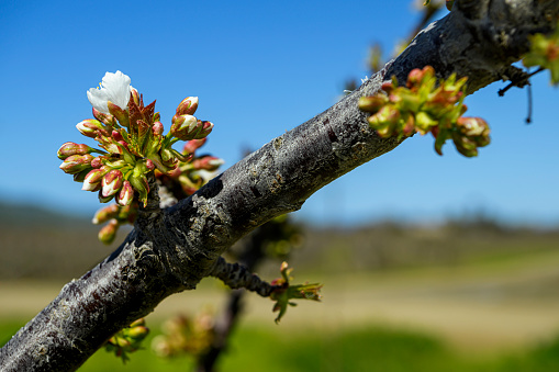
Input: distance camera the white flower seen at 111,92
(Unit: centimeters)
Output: 24.8 cm
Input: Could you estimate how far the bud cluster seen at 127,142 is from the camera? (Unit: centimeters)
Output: 25.1 cm
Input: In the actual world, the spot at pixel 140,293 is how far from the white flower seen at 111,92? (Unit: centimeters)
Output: 7.4 cm
